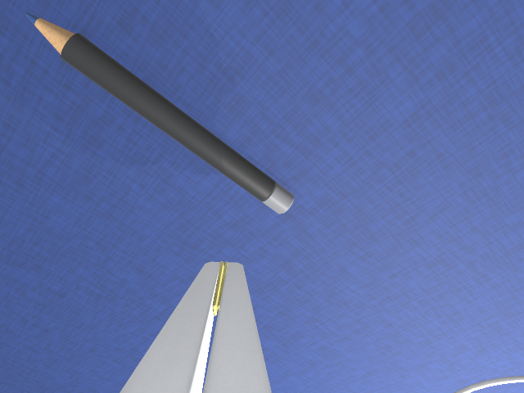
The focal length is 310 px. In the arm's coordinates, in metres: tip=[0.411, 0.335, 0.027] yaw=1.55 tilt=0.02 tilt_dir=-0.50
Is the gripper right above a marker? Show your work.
Marker: at (162, 113)
Going straight down, the gripper lands at: (236, 199)
Error right in the picture ≈ -0.031 m
Error up in the picture ≈ 0.053 m
Picture right, in the arm's axes = (cos(yaw), sin(yaw)) = (cos(1.55), sin(1.55)) = (0.021, 1.000)
Picture up, in the arm's axes = (-sin(yaw), cos(yaw)) = (-1.000, 0.021)
Move = error right × picture right + error up × picture up = -0.031 × (0.021, 1.000) + 0.053 × (-1.000, 0.021) = (-0.054, -0.030) m
Goal = tip + move = (0.411, 0.335) + (-0.054, -0.030) = (0.357, 0.305) m
Distance to move = √((-0.054)² + (-0.030)²) = 0.062 m
Lined up (within 0.02 m)? 0.062 ≥ 0.02, so no
